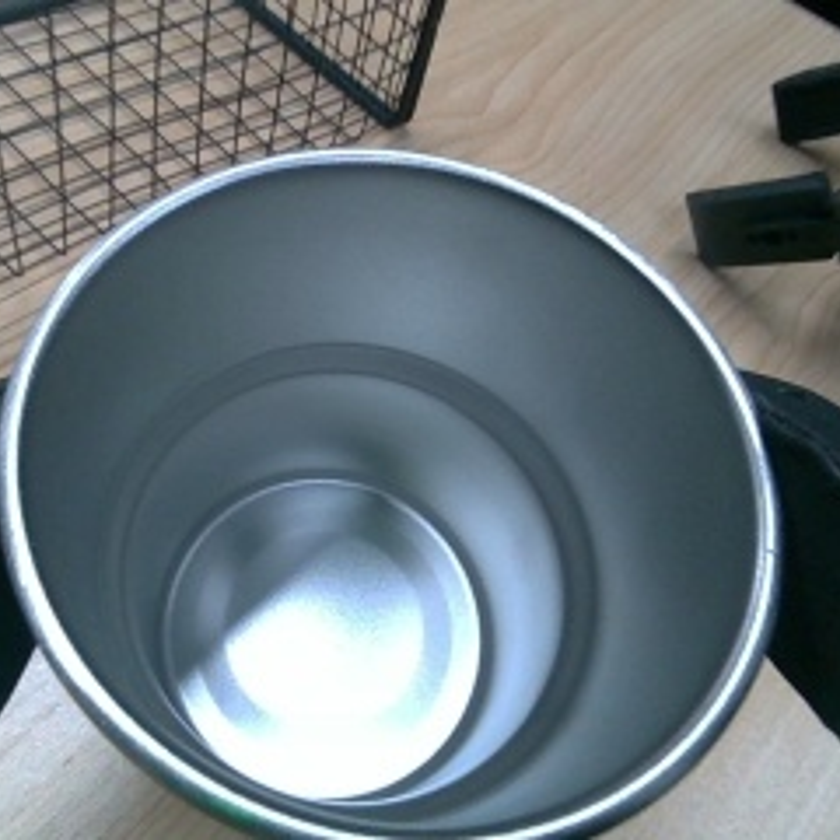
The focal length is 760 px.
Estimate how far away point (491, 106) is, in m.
0.272
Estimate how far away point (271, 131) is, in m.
0.244
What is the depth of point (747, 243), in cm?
22.5
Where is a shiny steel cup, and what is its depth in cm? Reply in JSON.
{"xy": [390, 498], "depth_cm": 12.4}
